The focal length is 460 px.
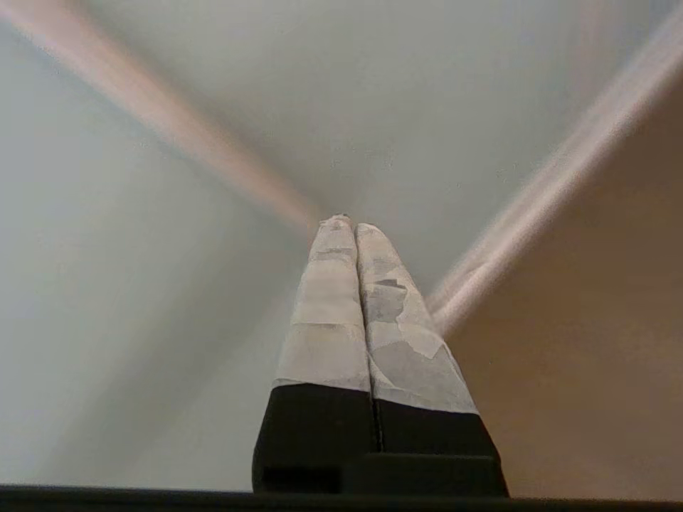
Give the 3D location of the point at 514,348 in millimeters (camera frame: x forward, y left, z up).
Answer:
(889, -327, -176)

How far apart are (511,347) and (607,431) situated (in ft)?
0.661

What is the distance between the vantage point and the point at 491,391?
874 millimetres

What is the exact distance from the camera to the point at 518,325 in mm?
903

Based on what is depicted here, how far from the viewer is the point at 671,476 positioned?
29.69 inches

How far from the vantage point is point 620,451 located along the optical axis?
0.786 metres

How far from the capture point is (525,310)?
2.978 feet

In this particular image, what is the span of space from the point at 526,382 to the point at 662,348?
23.0cm

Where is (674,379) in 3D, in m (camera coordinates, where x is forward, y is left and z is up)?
(0.800, -0.561, -0.209)

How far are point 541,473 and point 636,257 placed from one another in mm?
435

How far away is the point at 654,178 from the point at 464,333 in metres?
0.480

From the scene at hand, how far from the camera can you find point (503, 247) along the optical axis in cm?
86.2

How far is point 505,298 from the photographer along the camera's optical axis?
3.042 ft

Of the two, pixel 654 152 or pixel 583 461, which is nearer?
pixel 583 461

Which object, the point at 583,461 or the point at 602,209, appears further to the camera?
the point at 602,209

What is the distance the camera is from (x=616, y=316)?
2.824 feet
